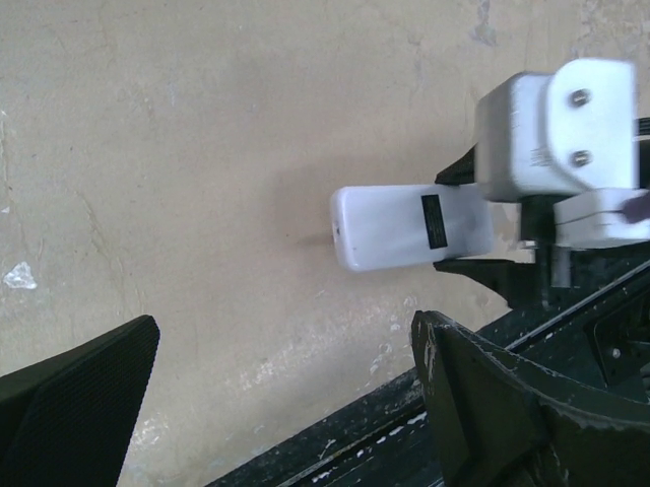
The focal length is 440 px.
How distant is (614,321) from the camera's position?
1.476 ft

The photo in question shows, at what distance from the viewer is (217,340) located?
306mm

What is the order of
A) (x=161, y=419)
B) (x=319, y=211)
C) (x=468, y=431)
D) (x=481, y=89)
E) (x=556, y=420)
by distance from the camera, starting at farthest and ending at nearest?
(x=481, y=89) → (x=319, y=211) → (x=161, y=419) → (x=468, y=431) → (x=556, y=420)

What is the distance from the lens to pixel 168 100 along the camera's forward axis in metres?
0.296

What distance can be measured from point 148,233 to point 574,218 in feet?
0.814

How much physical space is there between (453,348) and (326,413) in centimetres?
25.0

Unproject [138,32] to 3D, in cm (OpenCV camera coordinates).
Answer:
(-12.6, -14.2, 29.0)

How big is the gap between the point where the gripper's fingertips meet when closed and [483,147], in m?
0.094

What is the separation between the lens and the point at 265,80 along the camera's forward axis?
322 mm

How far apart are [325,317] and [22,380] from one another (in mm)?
261

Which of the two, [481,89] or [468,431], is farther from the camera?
[481,89]

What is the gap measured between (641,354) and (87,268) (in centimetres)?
52.9

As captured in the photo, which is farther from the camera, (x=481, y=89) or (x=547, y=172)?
(x=481, y=89)

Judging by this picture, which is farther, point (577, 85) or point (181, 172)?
point (181, 172)

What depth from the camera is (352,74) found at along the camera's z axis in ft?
1.146

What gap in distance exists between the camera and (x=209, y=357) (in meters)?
0.303

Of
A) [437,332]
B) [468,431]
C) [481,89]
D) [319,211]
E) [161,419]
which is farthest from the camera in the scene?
[481,89]

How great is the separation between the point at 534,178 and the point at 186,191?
22.8 centimetres

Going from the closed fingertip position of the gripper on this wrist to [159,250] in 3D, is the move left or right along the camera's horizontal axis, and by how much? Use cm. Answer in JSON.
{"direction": "left", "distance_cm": 10.0}

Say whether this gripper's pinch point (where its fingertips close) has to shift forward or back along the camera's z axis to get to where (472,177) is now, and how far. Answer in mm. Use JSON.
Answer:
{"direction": "forward", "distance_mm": 135}

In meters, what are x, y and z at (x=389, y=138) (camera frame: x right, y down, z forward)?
(0.053, -0.086, 0.361)

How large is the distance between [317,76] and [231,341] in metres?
0.210

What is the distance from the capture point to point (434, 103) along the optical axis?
378 mm

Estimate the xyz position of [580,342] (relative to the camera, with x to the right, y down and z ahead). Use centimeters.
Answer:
(25.3, 9.8, 43.5)

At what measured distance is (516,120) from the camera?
14.2cm

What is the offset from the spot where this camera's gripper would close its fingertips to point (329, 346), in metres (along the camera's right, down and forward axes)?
(0.015, 0.054, 0.190)

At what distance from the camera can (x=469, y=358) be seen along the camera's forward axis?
0.101 m
